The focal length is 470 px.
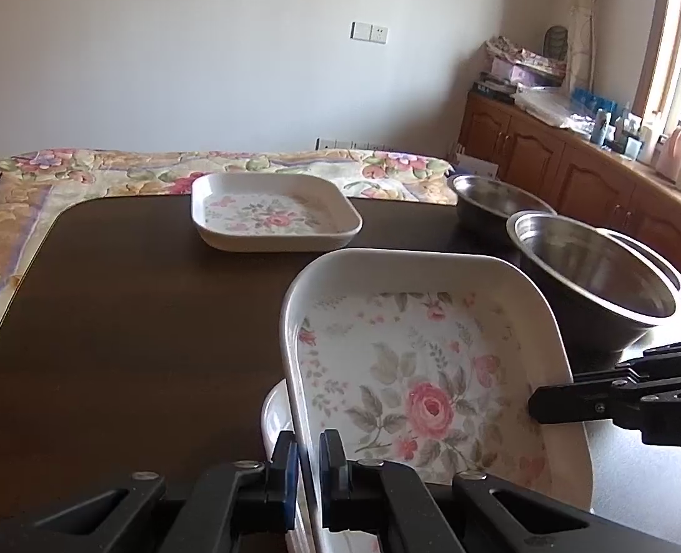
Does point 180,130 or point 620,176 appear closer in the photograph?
point 620,176

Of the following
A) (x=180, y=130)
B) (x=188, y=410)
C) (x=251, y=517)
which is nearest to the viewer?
(x=251, y=517)

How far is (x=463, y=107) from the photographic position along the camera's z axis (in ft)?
7.58

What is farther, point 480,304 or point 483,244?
point 483,244

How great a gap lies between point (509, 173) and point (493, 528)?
2164mm

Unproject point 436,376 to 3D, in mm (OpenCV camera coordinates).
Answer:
(43, 43, 200)

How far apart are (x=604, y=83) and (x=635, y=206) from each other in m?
0.86

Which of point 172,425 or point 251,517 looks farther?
point 172,425

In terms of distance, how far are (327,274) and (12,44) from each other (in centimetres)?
218.9

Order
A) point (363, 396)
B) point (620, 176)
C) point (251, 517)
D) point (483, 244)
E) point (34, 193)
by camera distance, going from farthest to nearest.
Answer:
point (620, 176), point (34, 193), point (483, 244), point (363, 396), point (251, 517)

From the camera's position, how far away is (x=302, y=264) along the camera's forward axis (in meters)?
0.38

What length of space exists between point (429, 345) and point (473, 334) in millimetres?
27

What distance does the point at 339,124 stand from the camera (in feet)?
7.21

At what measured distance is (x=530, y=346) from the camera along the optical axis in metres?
0.22

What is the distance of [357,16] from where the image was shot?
192.9 cm

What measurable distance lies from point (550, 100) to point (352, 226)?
6.117 feet

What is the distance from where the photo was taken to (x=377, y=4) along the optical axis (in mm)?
1921

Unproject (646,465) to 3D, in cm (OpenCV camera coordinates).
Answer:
(20.8, 11.8, 24.4)

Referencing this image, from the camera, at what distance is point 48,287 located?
301 mm

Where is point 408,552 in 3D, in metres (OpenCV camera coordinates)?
(0.011, 0.042, 0.062)

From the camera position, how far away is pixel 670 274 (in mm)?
446

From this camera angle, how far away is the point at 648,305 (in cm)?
35.8

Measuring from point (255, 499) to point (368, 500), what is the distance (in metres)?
0.02
